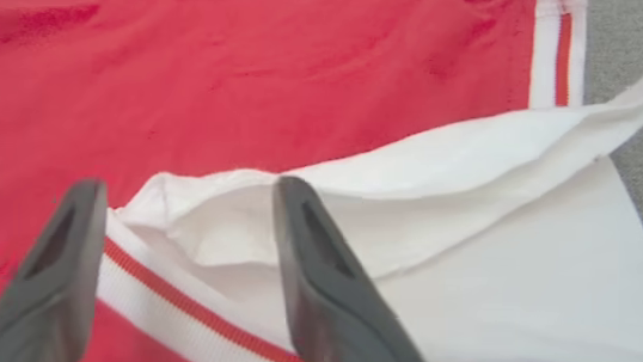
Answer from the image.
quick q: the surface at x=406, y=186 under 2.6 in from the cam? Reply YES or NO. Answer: NO
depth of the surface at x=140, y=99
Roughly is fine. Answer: 8 in
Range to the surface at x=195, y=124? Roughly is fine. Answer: 8 in
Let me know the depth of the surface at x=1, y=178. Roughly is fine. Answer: 7 in
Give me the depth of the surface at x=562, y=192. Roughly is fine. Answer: 7 in
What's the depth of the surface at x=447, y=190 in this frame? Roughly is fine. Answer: 6 in
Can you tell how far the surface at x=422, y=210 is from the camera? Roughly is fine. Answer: 6 in
